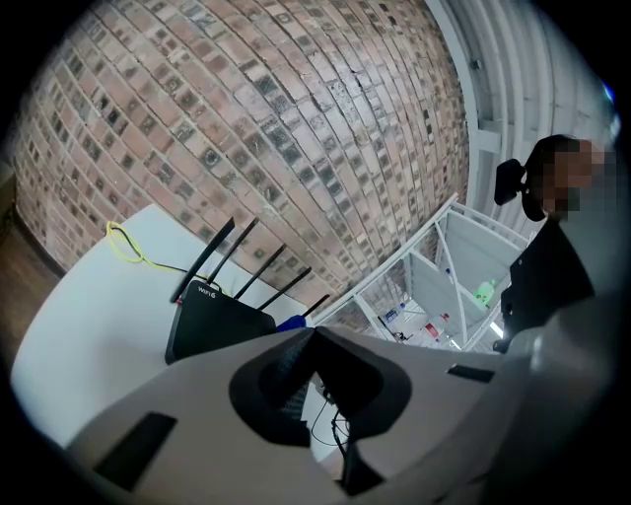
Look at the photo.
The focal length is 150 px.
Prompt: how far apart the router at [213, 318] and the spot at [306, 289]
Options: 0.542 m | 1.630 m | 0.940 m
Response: 0.542 m

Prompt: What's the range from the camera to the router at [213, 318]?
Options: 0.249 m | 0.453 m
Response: 0.249 m

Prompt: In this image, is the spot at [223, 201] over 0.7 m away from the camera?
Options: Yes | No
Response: No

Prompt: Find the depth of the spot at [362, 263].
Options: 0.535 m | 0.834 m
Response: 0.834 m

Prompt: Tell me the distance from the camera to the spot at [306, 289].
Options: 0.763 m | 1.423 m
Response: 0.763 m

